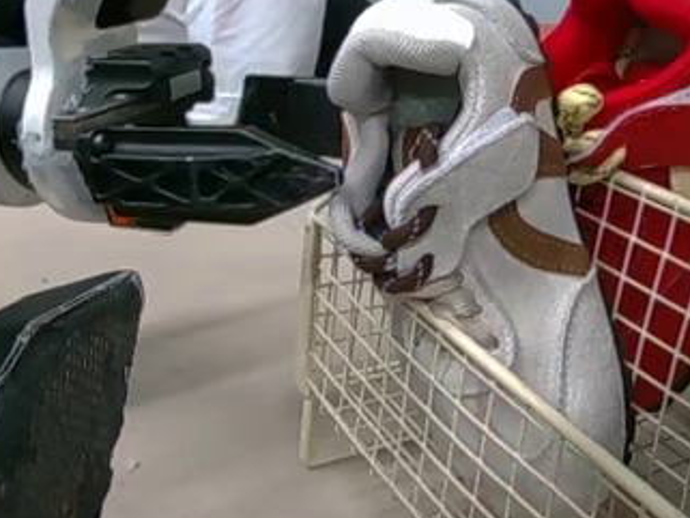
Prompt: closest to cam between the spot at (471,355) and the spot at (110,108)?
Response: The spot at (471,355).

Prompt: closest to cam between the spot at (484,231) and the spot at (196,411)?
Response: The spot at (484,231).

Prompt: closest to cam between the spot at (117,67) and the spot at (620,121)?
Response: The spot at (620,121).

